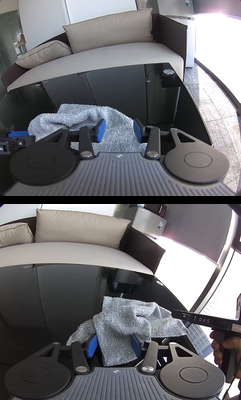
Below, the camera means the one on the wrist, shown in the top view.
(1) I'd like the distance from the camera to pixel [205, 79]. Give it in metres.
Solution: 1.005m
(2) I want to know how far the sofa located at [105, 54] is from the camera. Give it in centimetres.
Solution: 74.7cm
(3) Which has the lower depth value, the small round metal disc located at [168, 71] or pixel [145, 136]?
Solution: pixel [145, 136]
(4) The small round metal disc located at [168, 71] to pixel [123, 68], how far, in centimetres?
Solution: 16.1cm
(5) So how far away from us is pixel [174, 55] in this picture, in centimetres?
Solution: 57.9cm
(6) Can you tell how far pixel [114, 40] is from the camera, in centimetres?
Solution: 98.9cm
